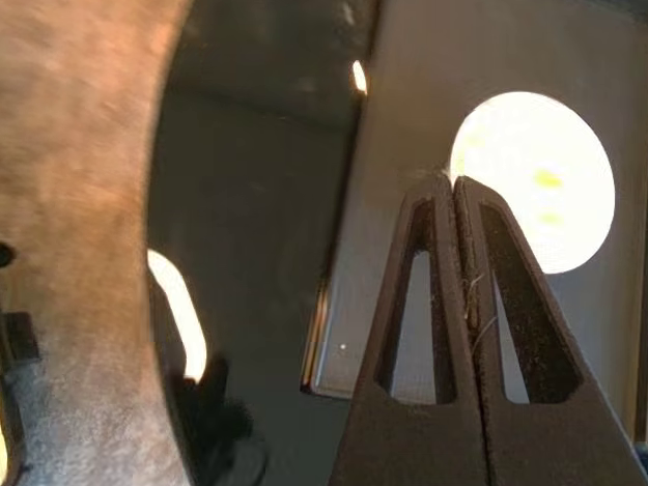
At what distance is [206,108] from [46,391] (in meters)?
0.485

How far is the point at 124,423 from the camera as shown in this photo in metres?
0.797

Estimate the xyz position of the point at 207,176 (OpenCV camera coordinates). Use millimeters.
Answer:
(-73, -42, 438)

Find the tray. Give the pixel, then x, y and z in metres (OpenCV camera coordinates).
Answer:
(460, 31), at (0.106, -0.163, 0.503)

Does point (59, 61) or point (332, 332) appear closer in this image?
point (332, 332)

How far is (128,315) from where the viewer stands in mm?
831

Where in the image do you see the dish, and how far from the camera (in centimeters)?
(543, 176), 46.5 centimeters

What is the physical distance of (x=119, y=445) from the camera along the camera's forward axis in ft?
2.591

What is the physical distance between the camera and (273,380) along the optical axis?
1.369 feet

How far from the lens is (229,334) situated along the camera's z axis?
1.373 ft

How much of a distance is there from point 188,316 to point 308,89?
0.173 metres

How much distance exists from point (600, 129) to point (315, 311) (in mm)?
273

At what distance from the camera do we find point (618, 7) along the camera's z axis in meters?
0.544

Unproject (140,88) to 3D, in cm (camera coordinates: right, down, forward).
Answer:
(-23.5, -20.1, 89.5)

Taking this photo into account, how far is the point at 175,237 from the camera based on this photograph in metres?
0.425

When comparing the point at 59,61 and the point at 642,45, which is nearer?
the point at 642,45

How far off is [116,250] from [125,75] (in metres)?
0.232

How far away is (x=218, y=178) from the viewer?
0.439 metres
